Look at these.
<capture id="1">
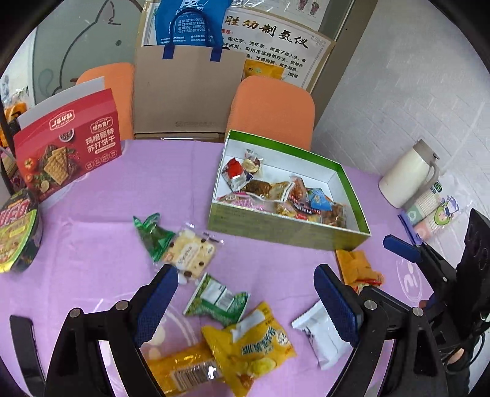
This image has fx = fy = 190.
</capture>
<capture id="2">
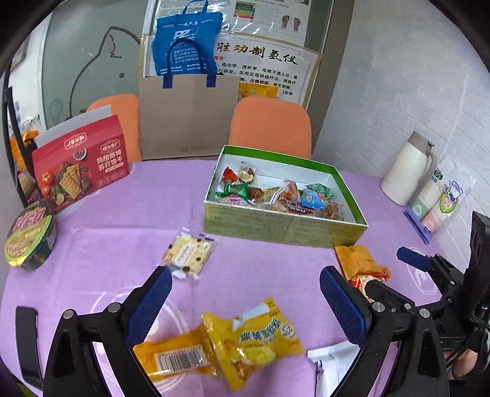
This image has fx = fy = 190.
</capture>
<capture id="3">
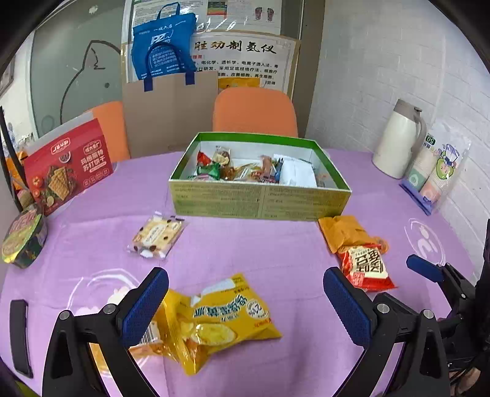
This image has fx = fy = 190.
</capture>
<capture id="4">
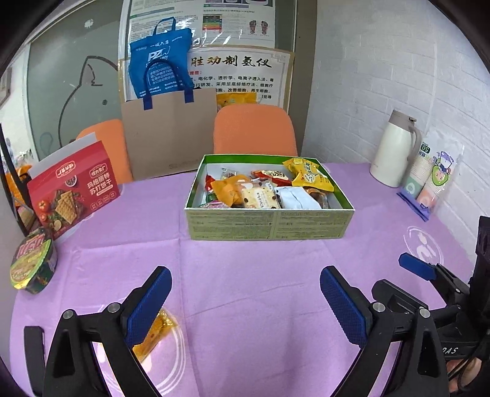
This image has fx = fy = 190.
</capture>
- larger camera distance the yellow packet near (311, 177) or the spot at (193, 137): The spot at (193, 137).
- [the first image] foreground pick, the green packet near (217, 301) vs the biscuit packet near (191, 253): The green packet.
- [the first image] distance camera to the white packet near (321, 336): 7.9 inches.
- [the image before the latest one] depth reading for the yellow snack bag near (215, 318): 5.7 inches.
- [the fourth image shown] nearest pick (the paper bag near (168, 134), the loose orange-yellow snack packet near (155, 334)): The loose orange-yellow snack packet.
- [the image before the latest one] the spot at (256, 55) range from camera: 29.4 inches.
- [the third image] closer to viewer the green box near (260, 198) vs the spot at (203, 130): The green box near (260, 198).
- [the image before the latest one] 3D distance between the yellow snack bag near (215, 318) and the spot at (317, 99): 46.9 inches.
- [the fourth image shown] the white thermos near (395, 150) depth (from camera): 17.3 inches.
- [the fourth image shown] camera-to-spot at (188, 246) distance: 11.9 inches.
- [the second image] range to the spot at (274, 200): 12.6 inches.
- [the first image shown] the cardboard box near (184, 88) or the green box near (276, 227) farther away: The cardboard box.
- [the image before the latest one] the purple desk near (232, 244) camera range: 10.4 inches.
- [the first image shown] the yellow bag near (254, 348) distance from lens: 6.4 inches.
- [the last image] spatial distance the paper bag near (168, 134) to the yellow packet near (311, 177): 25.5 inches.
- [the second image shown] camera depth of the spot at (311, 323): 8.6 inches.
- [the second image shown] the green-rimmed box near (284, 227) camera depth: 11.4 inches.
